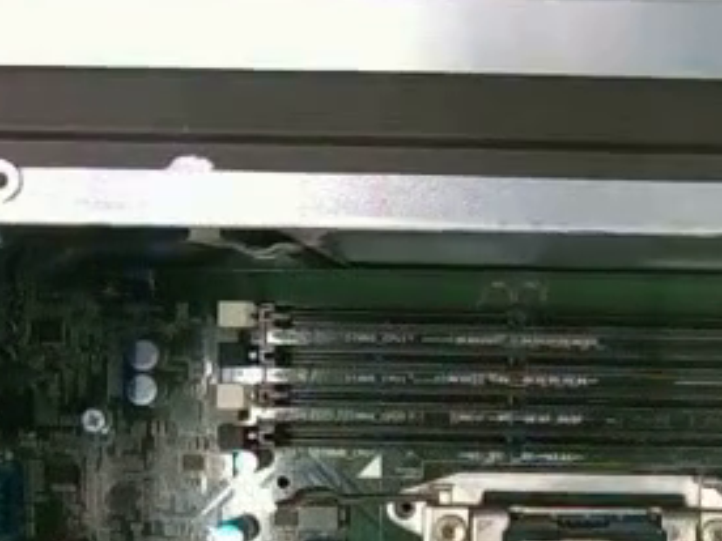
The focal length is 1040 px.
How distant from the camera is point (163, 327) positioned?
287 millimetres

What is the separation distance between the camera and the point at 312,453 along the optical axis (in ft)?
0.912

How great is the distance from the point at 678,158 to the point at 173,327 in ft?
0.618

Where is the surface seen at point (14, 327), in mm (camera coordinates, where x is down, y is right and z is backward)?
(16, -91, -294)

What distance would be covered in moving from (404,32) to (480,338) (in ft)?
0.312

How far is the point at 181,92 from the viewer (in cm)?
13.2

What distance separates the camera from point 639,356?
265 mm

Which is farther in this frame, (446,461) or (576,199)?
(446,461)

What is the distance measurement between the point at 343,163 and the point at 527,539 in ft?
0.533

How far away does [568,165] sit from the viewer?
0.125 meters

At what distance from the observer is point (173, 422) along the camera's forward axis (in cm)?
28.4

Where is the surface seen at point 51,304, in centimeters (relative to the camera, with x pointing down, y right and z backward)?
(1.0, -8.1, -29.3)

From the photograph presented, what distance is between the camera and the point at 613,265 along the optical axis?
0.886 feet

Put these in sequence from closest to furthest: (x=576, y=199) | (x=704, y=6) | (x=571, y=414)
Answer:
(x=576, y=199) < (x=571, y=414) < (x=704, y=6)

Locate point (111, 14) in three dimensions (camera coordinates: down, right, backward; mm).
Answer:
(-73, -70, -323)

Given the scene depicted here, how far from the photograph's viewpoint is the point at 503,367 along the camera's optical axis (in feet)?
0.888

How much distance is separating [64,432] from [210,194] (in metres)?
0.178

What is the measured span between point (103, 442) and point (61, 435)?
0.038ft

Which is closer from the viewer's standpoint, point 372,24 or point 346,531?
point 346,531

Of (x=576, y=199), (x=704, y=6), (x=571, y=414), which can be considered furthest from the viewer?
(x=704, y=6)

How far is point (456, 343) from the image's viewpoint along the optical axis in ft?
0.897

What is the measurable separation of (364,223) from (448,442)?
6.05 inches

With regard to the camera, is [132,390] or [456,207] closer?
[456,207]
